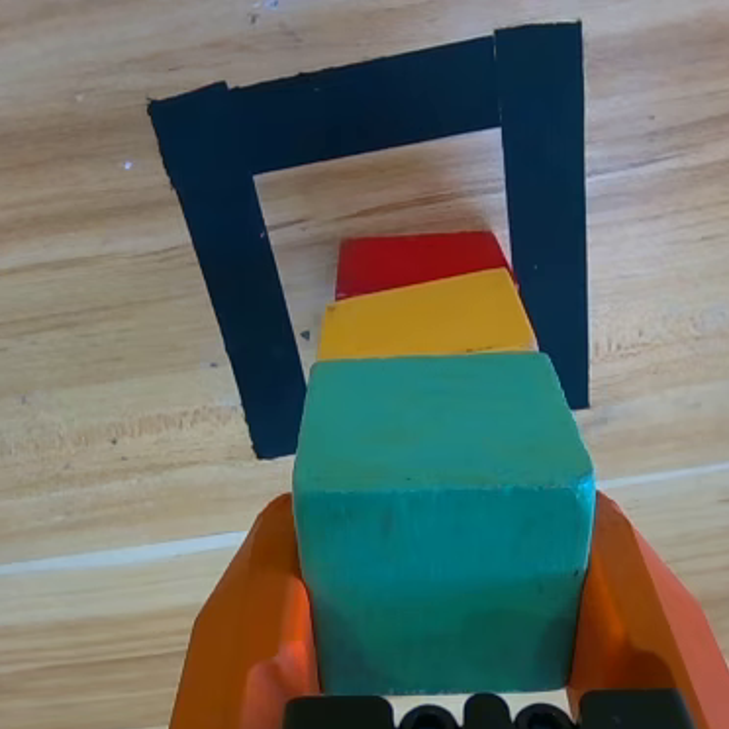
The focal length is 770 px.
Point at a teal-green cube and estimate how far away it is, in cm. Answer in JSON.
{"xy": [439, 530], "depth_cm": 10.7}
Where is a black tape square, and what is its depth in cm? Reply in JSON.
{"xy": [242, 234], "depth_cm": 20.0}
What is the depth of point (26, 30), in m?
0.174
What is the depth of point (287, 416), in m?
0.231
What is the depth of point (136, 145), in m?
0.188
